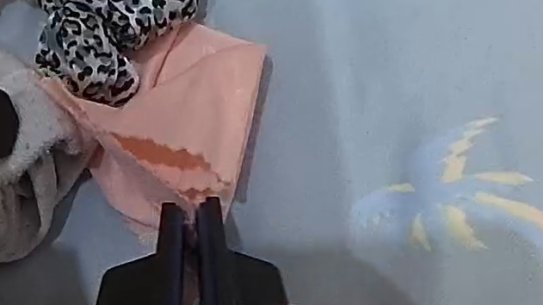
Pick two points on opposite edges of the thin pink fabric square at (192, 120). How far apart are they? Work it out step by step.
Actual size: about 4.8 cm
Endpoints: (89, 162), (264, 92)
Apparent size = sqrt((264 - 89)^2 + (162 - 92)^2) = 188 px
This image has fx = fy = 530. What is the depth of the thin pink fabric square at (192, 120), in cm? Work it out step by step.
Distance = focal length * actual size / apparent size = 530 * 4.8 / 188 = 13.5 cm
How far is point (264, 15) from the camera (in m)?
0.151
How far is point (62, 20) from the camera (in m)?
0.144
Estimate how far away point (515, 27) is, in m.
0.128
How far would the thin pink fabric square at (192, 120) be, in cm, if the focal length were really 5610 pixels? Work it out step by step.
Distance = focal length * actual size / apparent size = 5610 * 4.8 / 188 = 143.2 cm
